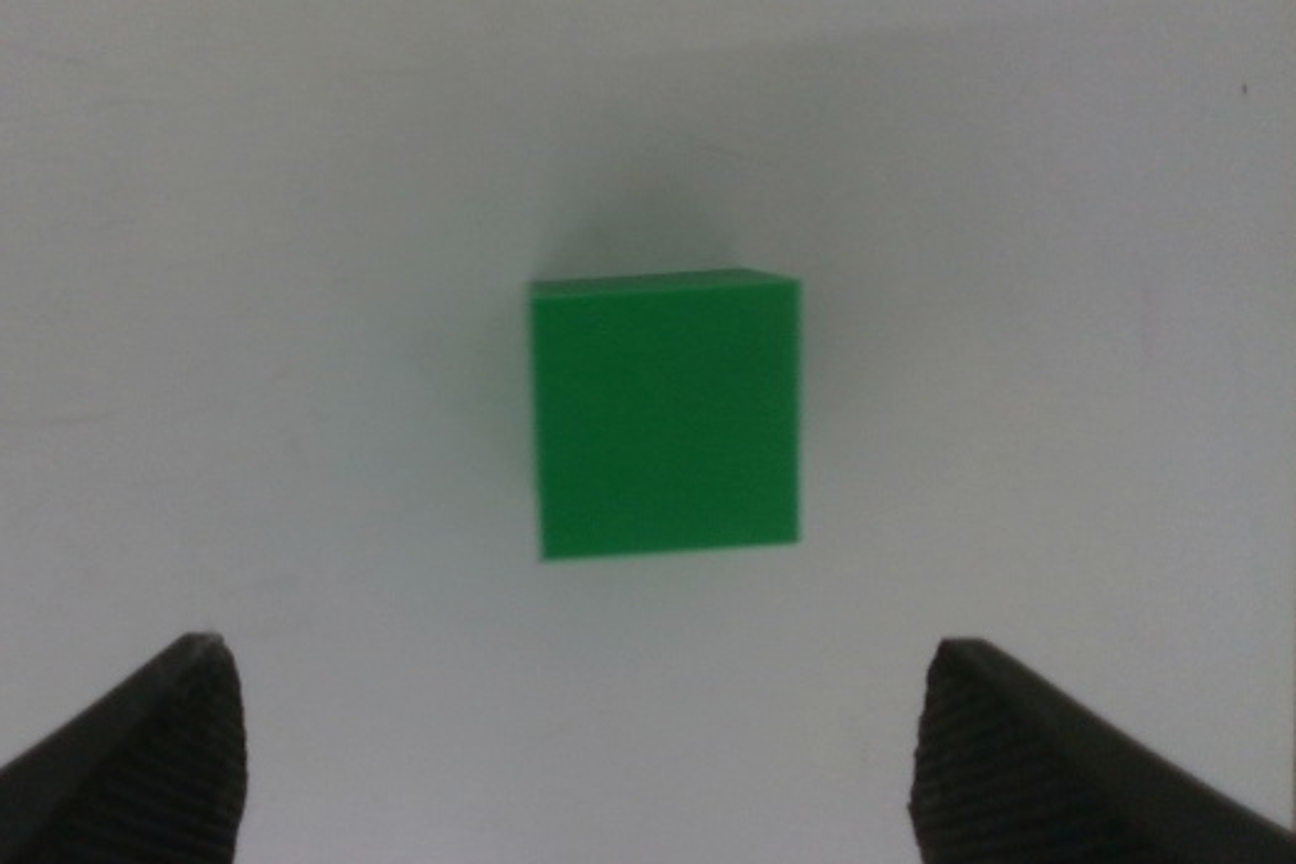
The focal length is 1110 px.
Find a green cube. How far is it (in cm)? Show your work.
Location: (662, 346)
Edge pixels: (537, 417), (796, 408)
Span in the image = √((796 − 537)² + (417 − 408)²) = 259 px
Actual span ≈ 4.7 cm
Depth = focal length × actual span ÷ span in the image = 1110 × 4.7 ÷ 259 = 20.1 cm
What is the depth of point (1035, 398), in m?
0.252
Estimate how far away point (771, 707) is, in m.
0.265
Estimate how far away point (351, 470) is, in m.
0.252
